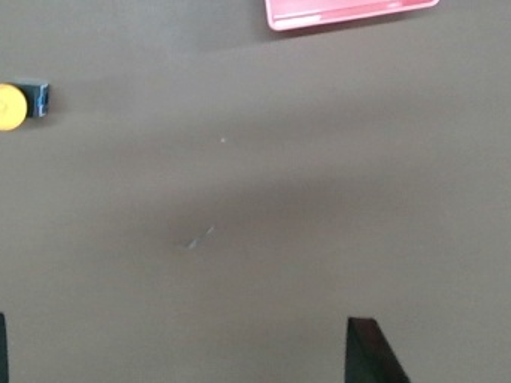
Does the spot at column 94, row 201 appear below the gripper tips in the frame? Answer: no
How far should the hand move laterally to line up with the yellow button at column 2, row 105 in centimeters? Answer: left by 16.3 cm
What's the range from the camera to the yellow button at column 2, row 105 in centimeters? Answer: 46.8 cm
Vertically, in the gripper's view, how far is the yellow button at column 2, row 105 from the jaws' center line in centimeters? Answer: up by 3.8 cm
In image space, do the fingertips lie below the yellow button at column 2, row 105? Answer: yes
